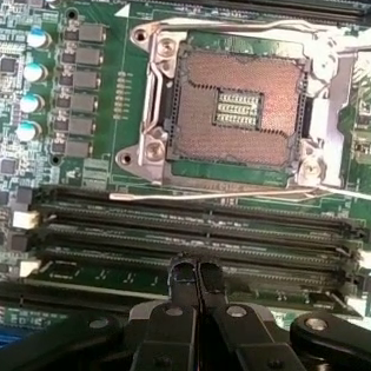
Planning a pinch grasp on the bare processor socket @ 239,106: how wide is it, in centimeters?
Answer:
5.6cm
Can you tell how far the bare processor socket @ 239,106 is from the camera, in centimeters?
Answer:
20.8cm
